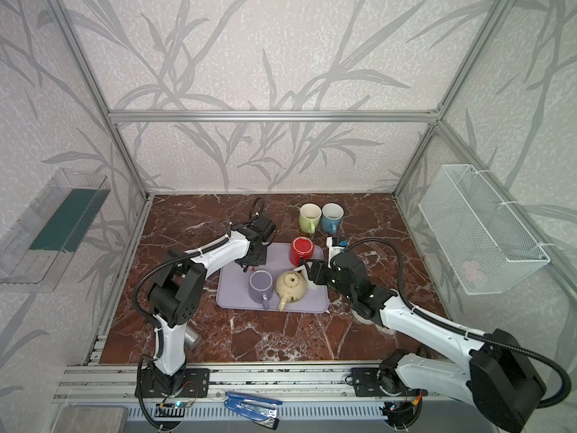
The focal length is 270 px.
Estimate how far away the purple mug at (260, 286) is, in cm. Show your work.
Endpoints: (260, 269), (260, 302)
True size ≈ 10.5 cm
Size in pixels = 302 - 269 = 33 px
Depth = focal length · true size / size in pixels = 270 · 10.5 / 33 = 85.9 cm
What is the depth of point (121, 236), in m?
1.098
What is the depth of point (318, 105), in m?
0.966
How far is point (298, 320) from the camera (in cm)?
87.0
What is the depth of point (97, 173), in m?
0.950
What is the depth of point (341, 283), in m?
0.696
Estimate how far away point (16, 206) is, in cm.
62.7
